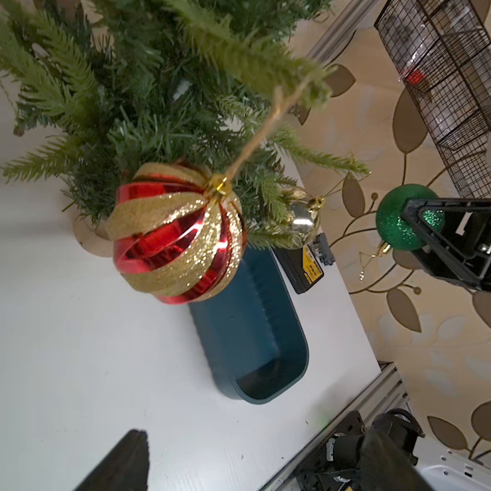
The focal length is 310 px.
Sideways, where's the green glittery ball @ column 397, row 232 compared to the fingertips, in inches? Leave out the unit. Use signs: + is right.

5.1

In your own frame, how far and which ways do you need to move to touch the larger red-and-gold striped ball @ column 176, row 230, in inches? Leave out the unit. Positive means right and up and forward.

(-1.5, 1.5, 2.9)

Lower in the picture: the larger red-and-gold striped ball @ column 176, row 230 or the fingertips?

the fingertips

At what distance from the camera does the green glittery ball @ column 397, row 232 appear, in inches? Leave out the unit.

11.2

